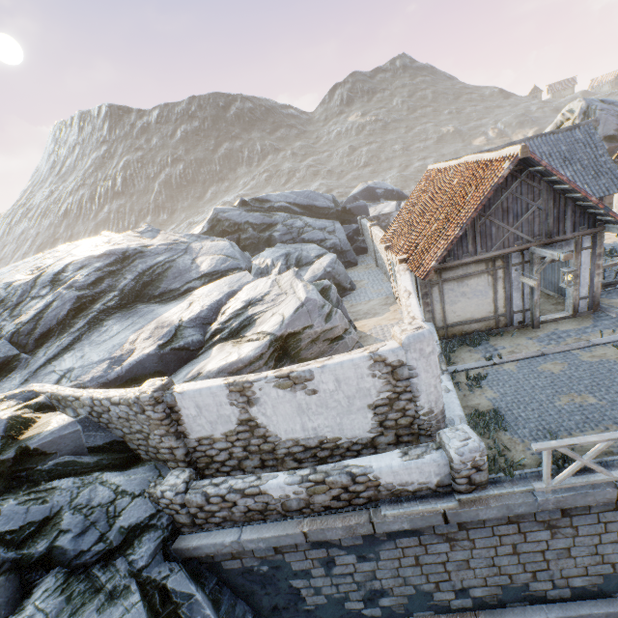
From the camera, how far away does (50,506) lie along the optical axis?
6.35 meters

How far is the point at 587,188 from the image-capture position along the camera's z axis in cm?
1372

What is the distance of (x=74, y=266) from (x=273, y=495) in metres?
16.1

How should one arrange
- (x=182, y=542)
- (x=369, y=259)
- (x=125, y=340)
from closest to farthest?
(x=182, y=542), (x=125, y=340), (x=369, y=259)

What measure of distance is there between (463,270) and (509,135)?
252 feet

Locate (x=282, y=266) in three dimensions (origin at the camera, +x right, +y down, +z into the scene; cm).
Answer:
(-169, -273, 1961)

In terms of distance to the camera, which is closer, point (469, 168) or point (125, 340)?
point (469, 168)

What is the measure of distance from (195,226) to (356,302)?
2027 inches

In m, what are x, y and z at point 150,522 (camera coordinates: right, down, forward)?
(-3.51, 4.73, 6.83)

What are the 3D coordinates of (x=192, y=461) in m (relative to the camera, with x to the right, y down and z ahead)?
(-2.84, 3.71, 7.53)

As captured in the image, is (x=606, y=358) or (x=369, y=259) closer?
(x=606, y=358)

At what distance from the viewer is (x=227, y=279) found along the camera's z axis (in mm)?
16094

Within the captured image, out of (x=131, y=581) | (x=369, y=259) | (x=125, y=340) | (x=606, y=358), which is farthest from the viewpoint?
(x=369, y=259)

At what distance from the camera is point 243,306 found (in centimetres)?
1230

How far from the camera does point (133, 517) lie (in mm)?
6695

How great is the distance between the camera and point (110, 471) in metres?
7.73

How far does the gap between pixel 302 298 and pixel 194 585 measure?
804 cm

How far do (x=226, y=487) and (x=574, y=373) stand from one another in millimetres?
9517

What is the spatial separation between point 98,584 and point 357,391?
616cm

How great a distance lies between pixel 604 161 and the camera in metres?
14.0

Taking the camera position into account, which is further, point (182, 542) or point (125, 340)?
point (125, 340)

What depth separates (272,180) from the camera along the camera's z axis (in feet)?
249

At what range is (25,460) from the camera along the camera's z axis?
685 centimetres
